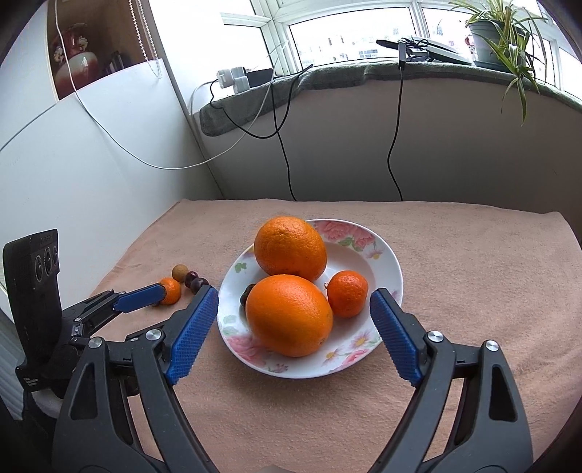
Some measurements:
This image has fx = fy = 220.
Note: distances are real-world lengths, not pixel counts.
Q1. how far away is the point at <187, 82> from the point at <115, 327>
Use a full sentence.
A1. The point at <115, 327> and the point at <187, 82> sit about 61.4 centimetres from each other.

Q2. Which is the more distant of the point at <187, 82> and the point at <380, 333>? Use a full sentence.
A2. Of the point at <187, 82> and the point at <380, 333>, the camera is farther from the point at <187, 82>.

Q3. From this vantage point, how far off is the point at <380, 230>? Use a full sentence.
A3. The scene depth at the point at <380, 230> is 26.5 centimetres.

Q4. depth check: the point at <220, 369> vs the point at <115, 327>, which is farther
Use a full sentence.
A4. Seen from the camera, of the point at <220, 369> and the point at <115, 327> the further one is the point at <115, 327>.

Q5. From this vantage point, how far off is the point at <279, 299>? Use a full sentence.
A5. From the lens, the point at <279, 299> is about 15.0 centimetres away.

